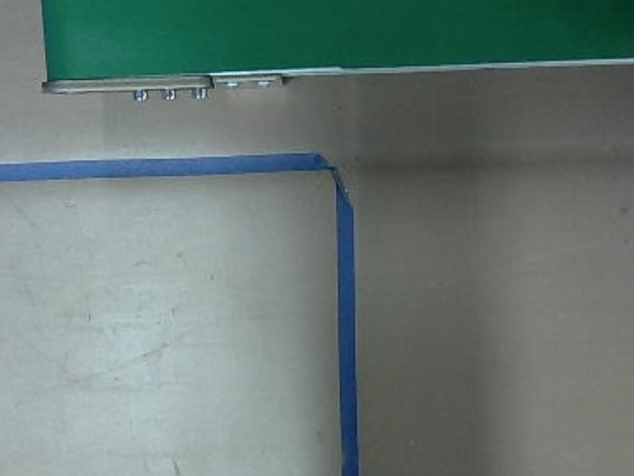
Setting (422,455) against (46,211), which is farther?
(422,455)

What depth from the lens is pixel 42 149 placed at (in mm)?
450

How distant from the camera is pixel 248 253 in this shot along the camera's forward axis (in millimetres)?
464

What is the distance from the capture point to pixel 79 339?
0.466 metres

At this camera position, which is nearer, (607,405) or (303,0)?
(303,0)

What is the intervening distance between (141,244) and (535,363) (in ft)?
0.790

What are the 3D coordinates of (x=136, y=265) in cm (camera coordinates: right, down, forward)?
(-10.4, 1.6, 46.2)

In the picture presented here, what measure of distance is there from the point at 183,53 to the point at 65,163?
0.118m

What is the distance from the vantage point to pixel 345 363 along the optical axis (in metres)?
0.476

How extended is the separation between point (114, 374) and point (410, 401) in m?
0.176

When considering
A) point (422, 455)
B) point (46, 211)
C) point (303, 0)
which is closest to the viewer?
point (303, 0)

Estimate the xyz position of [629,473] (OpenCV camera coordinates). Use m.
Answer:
(0.188, 0.142, 0.494)

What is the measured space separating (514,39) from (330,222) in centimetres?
14.3

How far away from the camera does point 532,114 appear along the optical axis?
462mm

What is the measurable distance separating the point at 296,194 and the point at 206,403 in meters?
0.135

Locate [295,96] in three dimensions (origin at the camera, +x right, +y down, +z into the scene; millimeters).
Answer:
(-12, -79, 454)

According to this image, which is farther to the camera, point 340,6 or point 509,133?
point 509,133

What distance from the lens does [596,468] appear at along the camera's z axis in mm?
492

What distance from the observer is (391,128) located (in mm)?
459

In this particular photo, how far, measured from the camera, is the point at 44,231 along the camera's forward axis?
1.498ft

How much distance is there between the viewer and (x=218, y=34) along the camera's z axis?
14.86 inches

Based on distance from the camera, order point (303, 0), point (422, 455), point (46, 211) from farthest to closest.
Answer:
point (422, 455) → point (46, 211) → point (303, 0)

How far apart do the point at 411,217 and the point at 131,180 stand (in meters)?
0.161
